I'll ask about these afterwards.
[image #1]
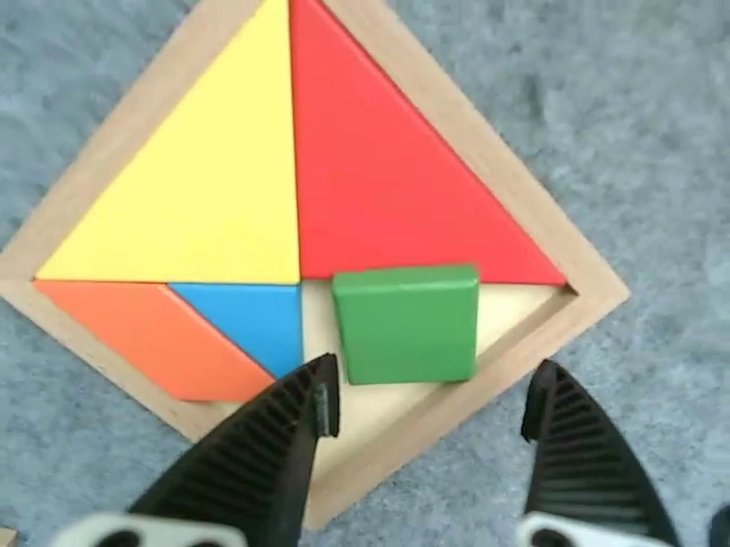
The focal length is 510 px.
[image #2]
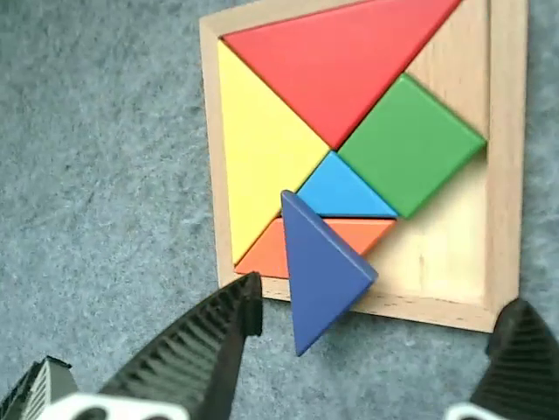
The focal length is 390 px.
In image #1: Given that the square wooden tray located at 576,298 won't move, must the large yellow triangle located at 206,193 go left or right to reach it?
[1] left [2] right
2
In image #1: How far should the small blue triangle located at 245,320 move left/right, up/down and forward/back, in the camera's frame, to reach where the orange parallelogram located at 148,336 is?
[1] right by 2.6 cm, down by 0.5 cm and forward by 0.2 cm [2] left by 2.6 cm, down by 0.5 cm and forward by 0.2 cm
2
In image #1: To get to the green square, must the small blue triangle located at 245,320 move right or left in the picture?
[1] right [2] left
1
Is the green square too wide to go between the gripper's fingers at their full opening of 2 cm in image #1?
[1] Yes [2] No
1
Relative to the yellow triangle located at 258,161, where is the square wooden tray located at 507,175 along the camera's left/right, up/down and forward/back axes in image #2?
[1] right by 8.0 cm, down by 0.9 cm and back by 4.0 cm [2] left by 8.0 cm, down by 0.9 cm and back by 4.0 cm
1
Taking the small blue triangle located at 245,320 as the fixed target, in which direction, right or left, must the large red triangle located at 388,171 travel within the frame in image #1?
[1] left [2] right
1
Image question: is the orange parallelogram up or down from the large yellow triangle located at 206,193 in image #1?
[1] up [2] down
2
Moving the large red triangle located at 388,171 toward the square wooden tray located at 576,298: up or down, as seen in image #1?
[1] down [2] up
1
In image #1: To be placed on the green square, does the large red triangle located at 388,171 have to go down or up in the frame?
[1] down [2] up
1
